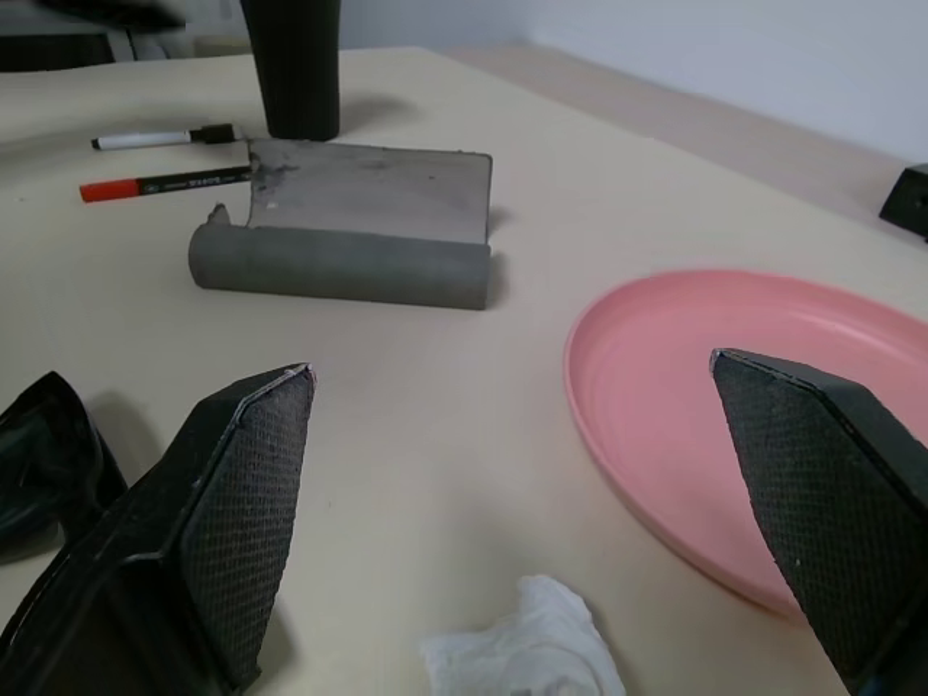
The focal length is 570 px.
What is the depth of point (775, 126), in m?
0.599
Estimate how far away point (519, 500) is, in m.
0.205
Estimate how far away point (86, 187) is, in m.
0.374
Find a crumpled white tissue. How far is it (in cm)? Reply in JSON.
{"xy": [529, 647], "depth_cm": 14.8}
